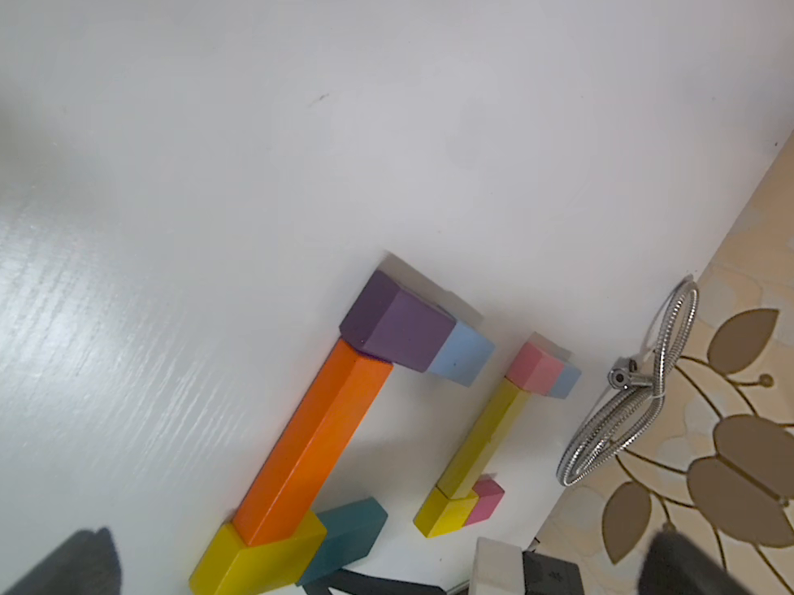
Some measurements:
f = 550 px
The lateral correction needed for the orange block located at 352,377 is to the left.
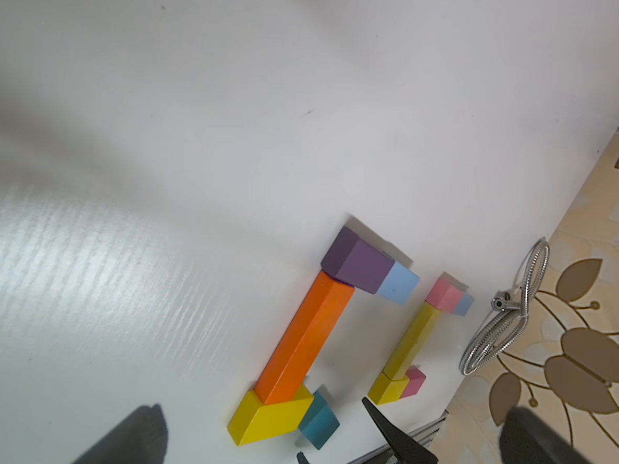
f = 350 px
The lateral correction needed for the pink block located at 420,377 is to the right.
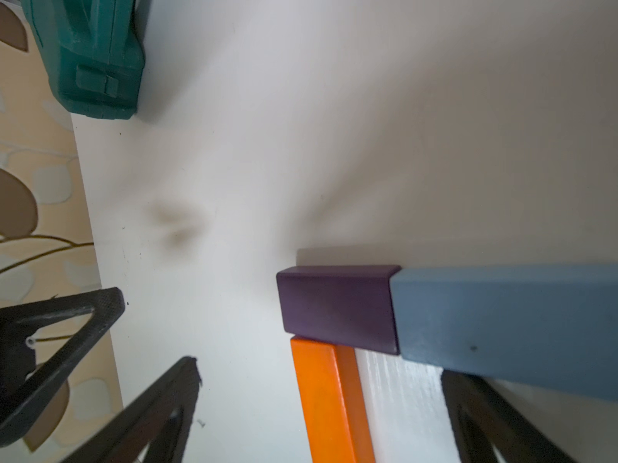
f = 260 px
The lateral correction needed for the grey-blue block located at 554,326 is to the right.
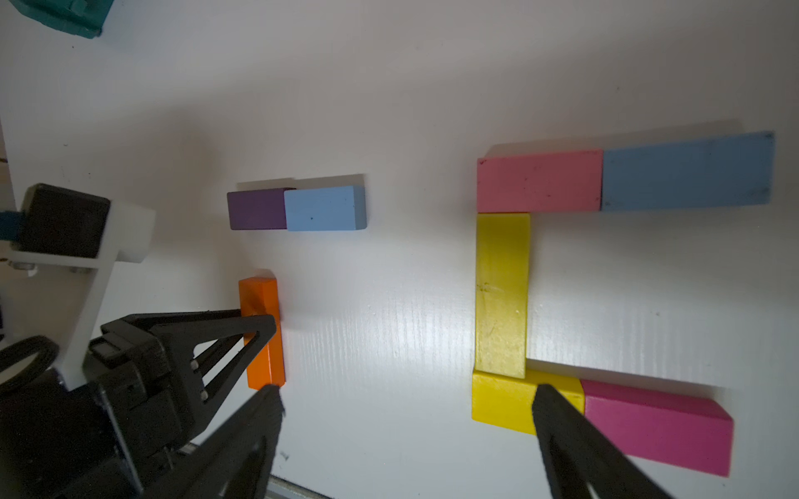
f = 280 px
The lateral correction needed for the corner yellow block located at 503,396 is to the right.
